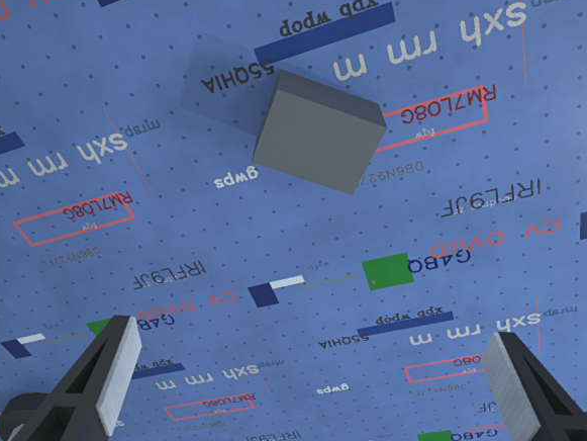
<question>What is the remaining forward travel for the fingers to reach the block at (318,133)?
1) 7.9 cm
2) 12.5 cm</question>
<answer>2) 12.5 cm</answer>
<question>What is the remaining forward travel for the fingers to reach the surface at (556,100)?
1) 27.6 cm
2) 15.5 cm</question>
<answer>2) 15.5 cm</answer>
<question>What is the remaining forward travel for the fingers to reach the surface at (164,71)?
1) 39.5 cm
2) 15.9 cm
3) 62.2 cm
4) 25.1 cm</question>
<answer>2) 15.9 cm</answer>
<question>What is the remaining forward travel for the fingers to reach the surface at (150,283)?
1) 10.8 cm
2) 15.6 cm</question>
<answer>2) 15.6 cm</answer>
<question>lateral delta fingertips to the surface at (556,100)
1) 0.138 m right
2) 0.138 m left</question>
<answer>1) 0.138 m right</answer>
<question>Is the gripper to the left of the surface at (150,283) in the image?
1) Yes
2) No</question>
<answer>2) No</answer>
